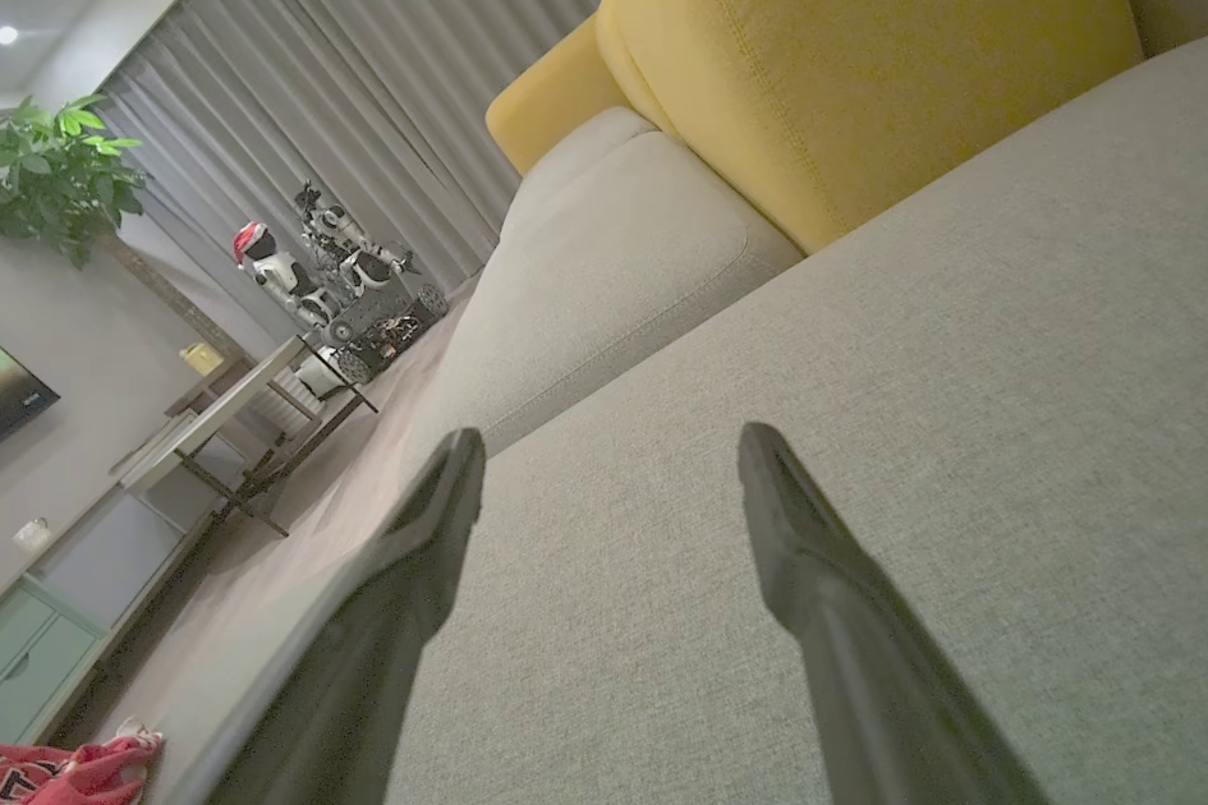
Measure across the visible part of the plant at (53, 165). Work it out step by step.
Physical size ≈ 66.5 cm
Opposite edges: (50, 111), (58, 253)
Size in the image = √((58 − 50)² + (253 − 111)²) = 142 px
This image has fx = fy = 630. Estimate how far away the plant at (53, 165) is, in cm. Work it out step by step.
Distance from the camera = focal length × physical size ÷ size in the image = 630 × 66.5 ÷ 142 = 295.0 cm
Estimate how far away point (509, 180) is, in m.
3.73
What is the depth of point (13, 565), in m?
2.21
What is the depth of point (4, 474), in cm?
234.9
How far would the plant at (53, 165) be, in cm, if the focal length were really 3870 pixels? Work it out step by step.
Distance from the camera = focal length × physical size ÷ size in the image = 3870 × 66.5 ÷ 142 = 1812.4 cm
